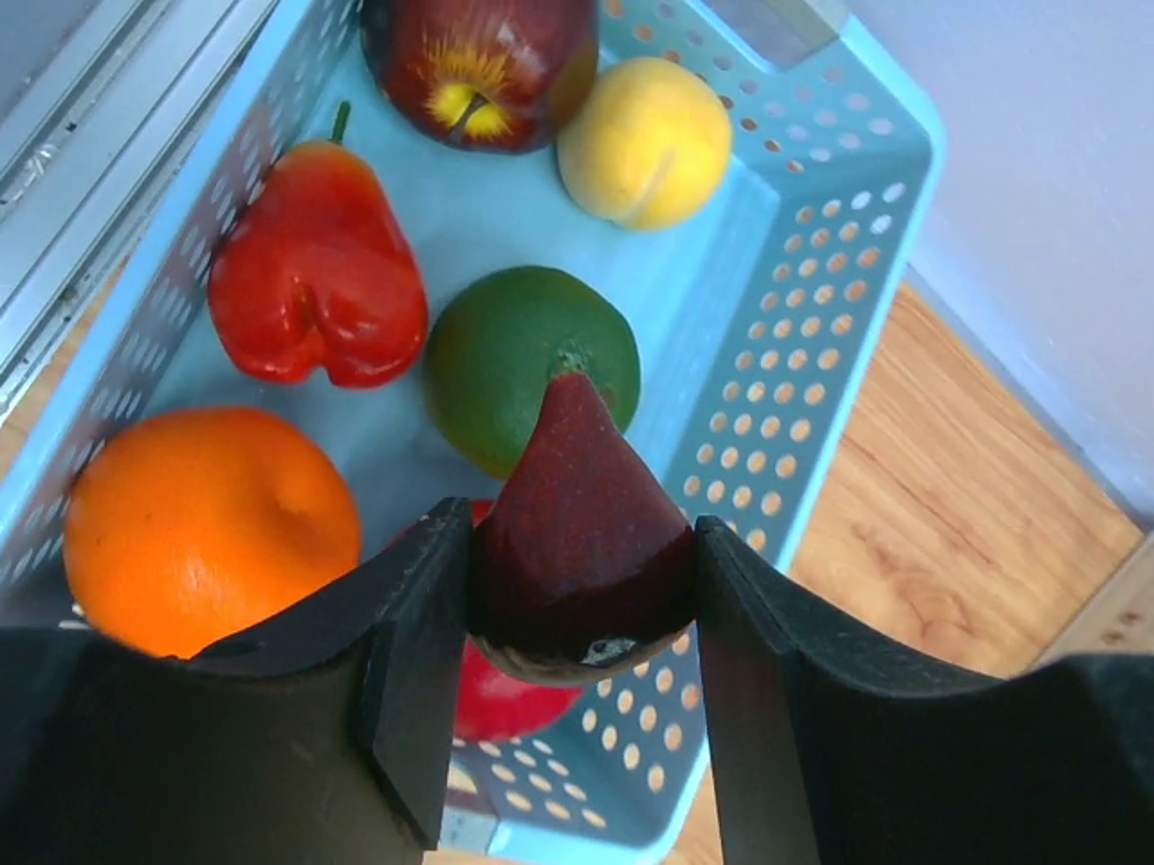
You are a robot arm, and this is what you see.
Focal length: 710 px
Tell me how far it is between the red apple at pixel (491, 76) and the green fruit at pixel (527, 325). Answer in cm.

7.4 cm

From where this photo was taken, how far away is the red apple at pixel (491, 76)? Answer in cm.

20.8 cm

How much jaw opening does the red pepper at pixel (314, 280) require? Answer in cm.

6.0 cm

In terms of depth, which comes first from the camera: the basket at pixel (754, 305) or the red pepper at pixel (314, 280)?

the red pepper

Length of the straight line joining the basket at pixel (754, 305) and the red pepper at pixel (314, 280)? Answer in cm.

19.0 cm

